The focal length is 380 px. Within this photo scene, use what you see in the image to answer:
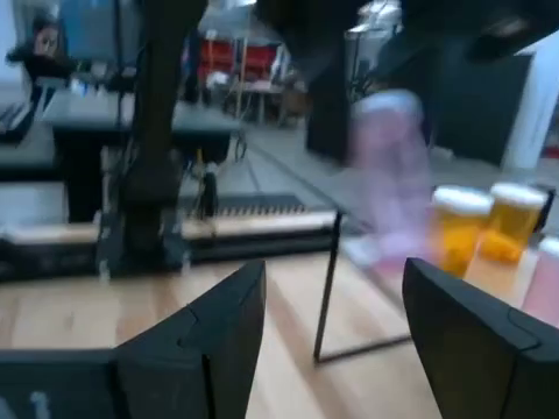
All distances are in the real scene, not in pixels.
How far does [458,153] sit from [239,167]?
10.490 ft

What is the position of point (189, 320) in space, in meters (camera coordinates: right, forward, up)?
(-0.016, 0.069, -0.020)

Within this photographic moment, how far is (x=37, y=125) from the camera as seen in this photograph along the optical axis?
1.041 metres

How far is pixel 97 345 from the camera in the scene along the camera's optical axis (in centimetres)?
40.8

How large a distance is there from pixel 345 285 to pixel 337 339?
127 mm

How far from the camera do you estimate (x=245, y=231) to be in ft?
2.257

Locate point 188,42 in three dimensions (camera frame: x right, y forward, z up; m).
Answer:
(-0.099, 0.414, 0.182)

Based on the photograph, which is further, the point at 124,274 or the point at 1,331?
the point at 124,274

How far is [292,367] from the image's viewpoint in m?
0.399

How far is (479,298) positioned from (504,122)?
224.66 inches

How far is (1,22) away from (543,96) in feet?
20.906

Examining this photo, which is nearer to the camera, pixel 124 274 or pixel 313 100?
pixel 313 100

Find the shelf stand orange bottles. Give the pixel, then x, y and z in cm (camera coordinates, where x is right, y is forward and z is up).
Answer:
(460, 238), at (14.7, 29.7, -2.3)

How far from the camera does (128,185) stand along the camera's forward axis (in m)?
0.489

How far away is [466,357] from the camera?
0.071 m

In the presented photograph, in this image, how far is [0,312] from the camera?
0.443 meters

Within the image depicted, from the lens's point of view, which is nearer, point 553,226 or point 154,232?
point 154,232

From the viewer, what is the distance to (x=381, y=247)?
0.432 feet
